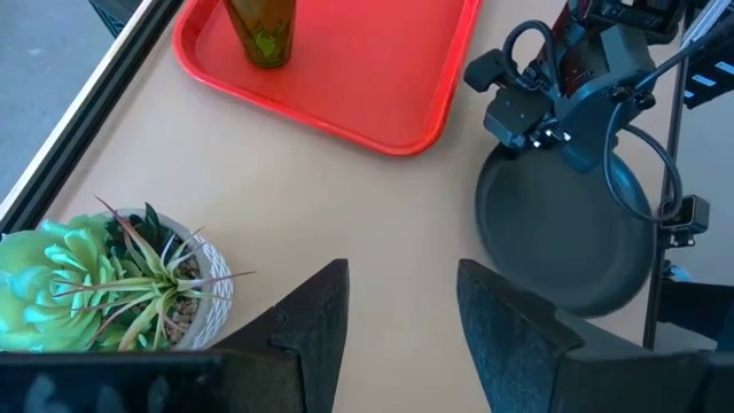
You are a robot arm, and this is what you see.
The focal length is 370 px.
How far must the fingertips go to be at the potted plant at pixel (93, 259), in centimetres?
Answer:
That's about 24.7 centimetres.
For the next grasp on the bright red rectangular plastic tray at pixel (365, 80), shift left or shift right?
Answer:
Left, no doubt.
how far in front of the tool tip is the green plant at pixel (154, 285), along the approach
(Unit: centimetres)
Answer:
About 12.1 centimetres, forward only.
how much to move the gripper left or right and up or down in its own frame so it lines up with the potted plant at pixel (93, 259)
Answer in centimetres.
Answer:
The sideways and vertical offset from the gripper's axis to the potted plant at pixel (93, 259) is 20.1 centimetres to the left and 6.2 centimetres down.
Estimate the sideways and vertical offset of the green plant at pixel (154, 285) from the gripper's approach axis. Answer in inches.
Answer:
The in-plane displacement from the gripper axis to the green plant at pixel (154, 285) amounts to 6.2 inches to the left and 3.0 inches down.
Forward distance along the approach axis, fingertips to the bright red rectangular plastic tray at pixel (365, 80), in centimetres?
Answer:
About 43.3 centimetres, forward only.
